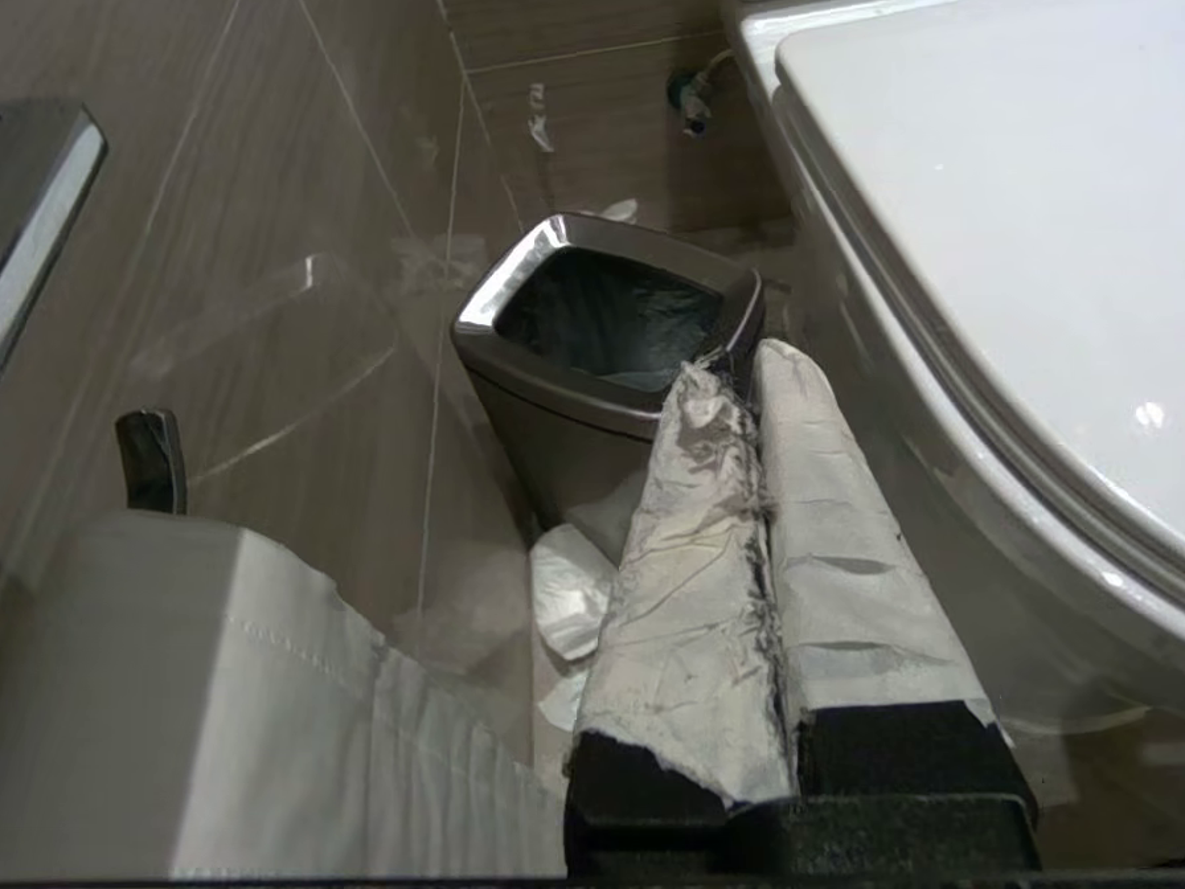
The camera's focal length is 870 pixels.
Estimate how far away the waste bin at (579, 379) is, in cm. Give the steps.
Physical span ~ 25.5 cm
Edges: (514, 466), (684, 242)
Apparent span = sqrt((684 - 514)**2 + (466 - 242)**2) = 281 px
Distance = focal length * physical span / apparent span = 870 * 25.5 / 281 = 79.0 cm
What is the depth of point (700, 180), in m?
1.14
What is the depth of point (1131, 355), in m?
0.42
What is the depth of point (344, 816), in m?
0.23
